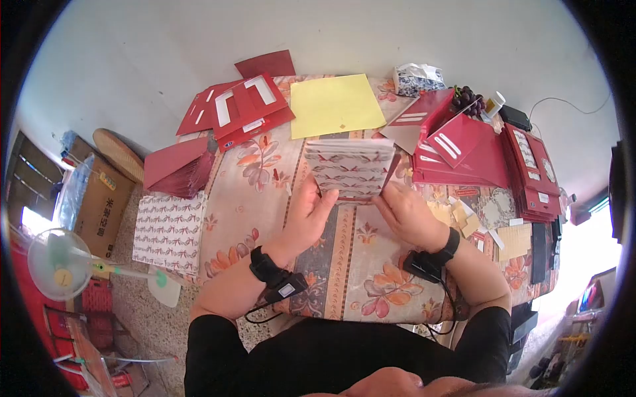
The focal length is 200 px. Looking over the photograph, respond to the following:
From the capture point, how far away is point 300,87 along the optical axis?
502mm

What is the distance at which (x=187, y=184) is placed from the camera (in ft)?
1.143

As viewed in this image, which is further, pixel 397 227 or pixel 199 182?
pixel 199 182

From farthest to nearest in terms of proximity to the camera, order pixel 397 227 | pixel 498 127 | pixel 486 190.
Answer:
1. pixel 498 127
2. pixel 486 190
3. pixel 397 227

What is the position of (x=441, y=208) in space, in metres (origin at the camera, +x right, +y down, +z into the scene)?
(0.236, 0.030, 0.330)

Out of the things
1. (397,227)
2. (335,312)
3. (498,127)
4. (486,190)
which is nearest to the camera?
(397,227)

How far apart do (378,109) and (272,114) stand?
0.254 m

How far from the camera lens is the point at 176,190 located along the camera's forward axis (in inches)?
14.17

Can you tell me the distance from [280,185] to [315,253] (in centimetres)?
14.8

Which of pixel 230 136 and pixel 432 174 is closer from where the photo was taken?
pixel 432 174

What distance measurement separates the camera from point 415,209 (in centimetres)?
25.7

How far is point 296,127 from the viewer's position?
44.4 cm

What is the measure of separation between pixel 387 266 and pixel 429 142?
27.0 centimetres

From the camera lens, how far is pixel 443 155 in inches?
14.09

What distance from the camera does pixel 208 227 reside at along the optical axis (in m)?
0.381

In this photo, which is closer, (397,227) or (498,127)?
(397,227)

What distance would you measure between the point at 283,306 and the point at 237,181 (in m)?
0.267

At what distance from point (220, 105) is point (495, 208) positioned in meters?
0.730

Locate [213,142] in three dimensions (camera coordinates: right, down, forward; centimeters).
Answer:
(-26.4, -13.1, 47.0)

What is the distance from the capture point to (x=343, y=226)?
0.353m

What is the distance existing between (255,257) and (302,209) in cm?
10.5

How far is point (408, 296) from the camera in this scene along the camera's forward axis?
0.962 ft

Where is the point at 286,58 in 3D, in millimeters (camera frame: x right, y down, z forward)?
(-82, -377, 479)
